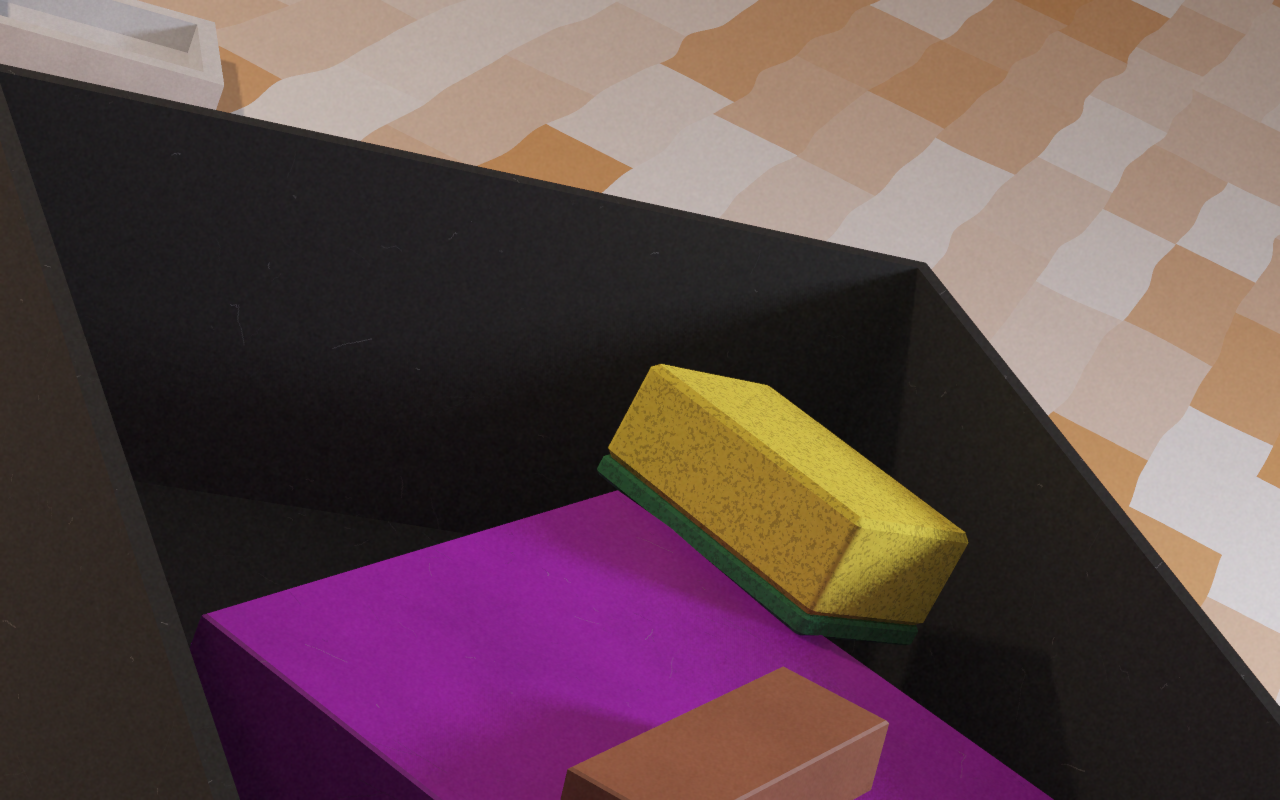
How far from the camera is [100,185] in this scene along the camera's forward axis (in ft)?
2.840

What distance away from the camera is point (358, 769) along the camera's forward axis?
2.339 ft

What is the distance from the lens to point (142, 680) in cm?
63.0

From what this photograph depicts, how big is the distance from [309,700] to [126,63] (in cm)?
50.0

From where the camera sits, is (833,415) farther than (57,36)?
No

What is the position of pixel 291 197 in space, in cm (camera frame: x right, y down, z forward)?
(-9.8, -5.7, 88.6)

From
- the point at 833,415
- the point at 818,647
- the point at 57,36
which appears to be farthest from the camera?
the point at 57,36

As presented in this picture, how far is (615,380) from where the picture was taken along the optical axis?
0.953m

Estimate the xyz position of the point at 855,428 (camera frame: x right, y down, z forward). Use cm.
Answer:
(6.7, 0.9, 98.4)

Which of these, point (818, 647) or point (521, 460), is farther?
point (521, 460)

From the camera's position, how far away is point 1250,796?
782mm

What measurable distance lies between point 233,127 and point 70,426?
0.606 ft

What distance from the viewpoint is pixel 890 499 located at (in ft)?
2.816

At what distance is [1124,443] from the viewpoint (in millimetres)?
1237

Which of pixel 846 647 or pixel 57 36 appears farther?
pixel 57 36

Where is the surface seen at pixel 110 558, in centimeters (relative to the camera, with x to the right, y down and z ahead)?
(-11.1, 3.3, 66.2)

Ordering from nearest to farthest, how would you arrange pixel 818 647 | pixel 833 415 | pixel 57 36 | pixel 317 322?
1. pixel 818 647
2. pixel 317 322
3. pixel 833 415
4. pixel 57 36

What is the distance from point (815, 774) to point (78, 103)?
28.3 cm

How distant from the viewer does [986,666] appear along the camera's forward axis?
35.29 inches

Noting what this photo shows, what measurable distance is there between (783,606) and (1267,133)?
0.944 metres

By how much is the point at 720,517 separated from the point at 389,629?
0.126 metres

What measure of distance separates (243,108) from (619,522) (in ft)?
1.340

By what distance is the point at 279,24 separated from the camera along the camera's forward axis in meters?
1.299
